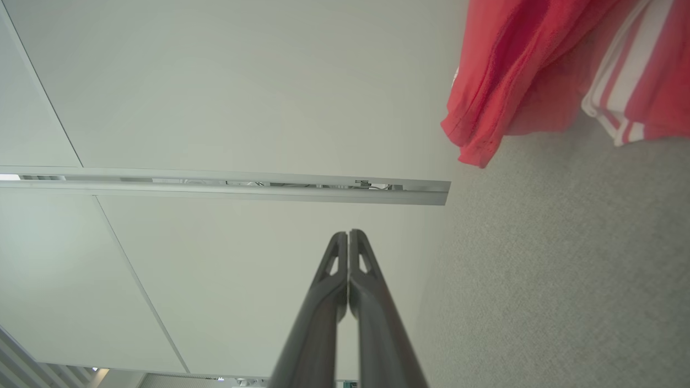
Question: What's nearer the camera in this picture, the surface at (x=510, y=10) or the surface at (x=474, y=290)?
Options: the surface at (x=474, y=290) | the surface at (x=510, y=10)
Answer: the surface at (x=510, y=10)

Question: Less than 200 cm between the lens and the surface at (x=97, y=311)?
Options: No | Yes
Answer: Yes

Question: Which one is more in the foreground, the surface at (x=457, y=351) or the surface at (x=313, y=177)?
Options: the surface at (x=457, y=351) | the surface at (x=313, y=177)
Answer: the surface at (x=457, y=351)

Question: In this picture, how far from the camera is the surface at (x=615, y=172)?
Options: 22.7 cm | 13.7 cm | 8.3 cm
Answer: 13.7 cm

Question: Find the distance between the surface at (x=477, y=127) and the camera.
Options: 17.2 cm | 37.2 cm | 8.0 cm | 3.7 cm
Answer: 17.2 cm

